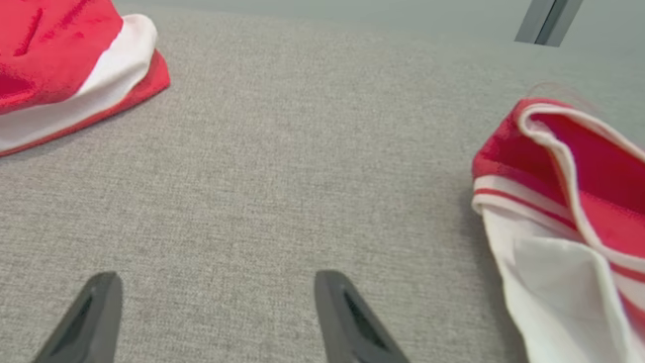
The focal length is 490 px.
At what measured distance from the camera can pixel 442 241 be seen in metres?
0.202

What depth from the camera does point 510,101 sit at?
30.9 centimetres

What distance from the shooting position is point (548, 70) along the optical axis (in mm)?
364

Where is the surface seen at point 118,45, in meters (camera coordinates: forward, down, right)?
(0.252, -0.073, -0.107)

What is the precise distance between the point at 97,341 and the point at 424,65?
0.984 feet

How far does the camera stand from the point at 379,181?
226 millimetres

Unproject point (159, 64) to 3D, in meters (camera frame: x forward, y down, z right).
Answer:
(0.279, -0.068, -0.093)

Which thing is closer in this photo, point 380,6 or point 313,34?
point 313,34

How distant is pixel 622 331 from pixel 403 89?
185 millimetres

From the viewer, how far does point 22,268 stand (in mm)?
157

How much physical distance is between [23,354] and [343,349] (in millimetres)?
112

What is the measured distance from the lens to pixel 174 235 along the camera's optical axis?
18.1cm

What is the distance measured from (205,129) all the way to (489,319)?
15.2cm

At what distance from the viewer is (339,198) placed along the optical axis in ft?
0.697

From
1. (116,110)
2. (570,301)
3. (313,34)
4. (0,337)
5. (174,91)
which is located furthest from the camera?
(313,34)

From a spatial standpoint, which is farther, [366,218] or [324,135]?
[324,135]

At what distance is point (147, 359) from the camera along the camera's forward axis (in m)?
0.140

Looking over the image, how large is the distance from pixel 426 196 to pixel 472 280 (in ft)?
0.153

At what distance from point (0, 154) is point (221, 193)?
104 millimetres

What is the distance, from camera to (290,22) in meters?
0.382

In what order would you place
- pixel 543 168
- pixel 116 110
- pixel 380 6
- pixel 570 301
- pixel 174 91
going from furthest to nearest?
pixel 380 6, pixel 174 91, pixel 116 110, pixel 543 168, pixel 570 301

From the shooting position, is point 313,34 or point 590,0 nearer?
point 313,34

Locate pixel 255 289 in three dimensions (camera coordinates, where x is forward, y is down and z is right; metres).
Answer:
(0.168, 0.038, -0.023)
